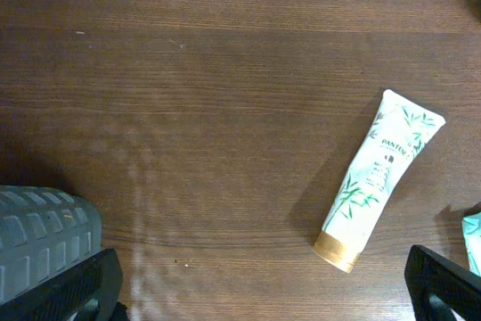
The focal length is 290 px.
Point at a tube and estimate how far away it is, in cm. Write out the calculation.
Position in the image: (405, 125)
Edge pixels: (333, 264), (416, 104)
Size in the image = √((416 − 333)² + (264 − 104)²) = 180 px
Actual size ≈ 21.2 cm
Depth = focal length × actual size ÷ size in the image = 290 × 21.2 ÷ 180 = 34.2 cm
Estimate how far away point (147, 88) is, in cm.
35.7
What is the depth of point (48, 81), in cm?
35.7
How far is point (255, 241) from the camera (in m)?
0.352
